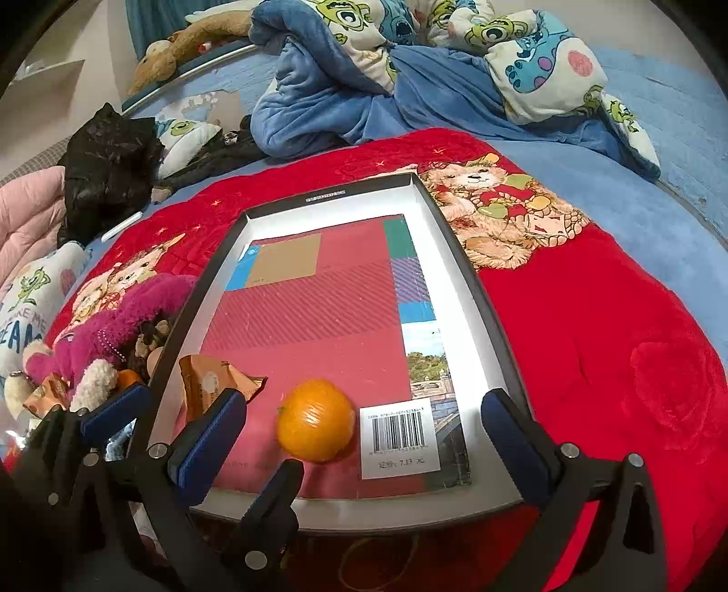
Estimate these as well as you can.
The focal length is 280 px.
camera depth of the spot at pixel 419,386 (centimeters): 14.7
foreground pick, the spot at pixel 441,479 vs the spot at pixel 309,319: spot at pixel 441,479
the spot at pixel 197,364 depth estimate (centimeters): 14.4
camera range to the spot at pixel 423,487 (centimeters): 10.8
